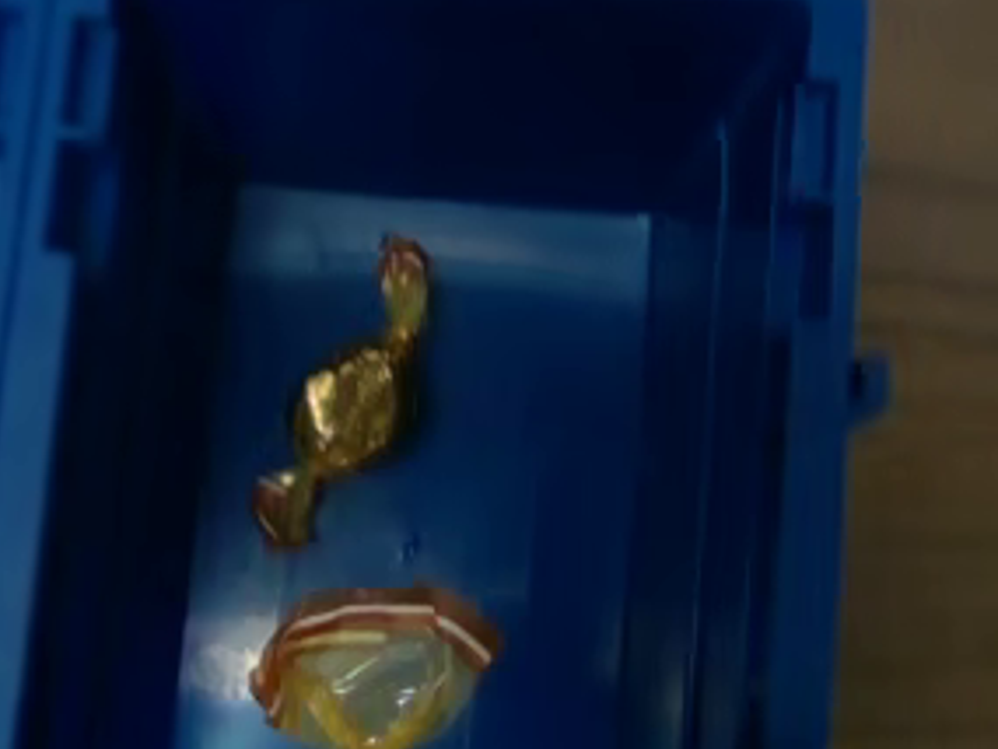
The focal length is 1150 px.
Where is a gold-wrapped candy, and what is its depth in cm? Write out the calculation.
Pixel: (355, 397)
Edge pixels: (274, 540), (430, 274)
Apparent size = √((430 - 274)² + (540 - 274)²) = 308 px
Actual size ≈ 5.6 cm
Depth = focal length · actual size / apparent size = 1150 · 5.6 / 308 = 20.9 cm
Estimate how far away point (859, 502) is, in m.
0.216
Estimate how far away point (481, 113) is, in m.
0.179
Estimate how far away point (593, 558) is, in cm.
20.9
